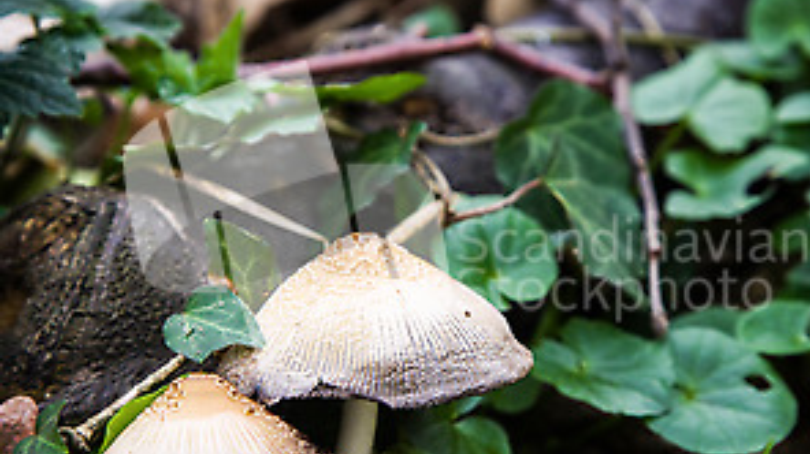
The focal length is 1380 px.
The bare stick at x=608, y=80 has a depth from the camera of 8.9in.
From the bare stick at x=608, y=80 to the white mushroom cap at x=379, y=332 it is 3.3in.
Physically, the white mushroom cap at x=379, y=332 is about 1.3in in length.
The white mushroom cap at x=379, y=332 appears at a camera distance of 6.2in.
